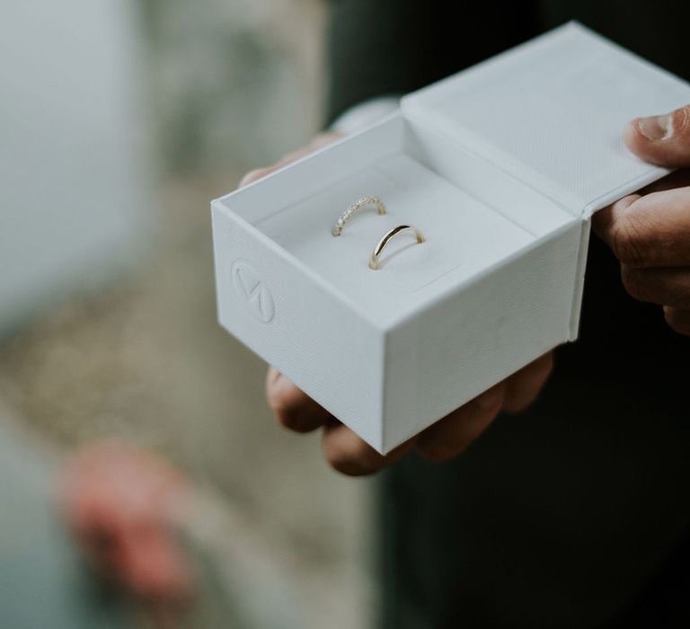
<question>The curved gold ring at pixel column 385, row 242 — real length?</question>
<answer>1.8 cm.</answer>
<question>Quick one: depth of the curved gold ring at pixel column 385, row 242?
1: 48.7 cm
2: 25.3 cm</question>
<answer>1</answer>
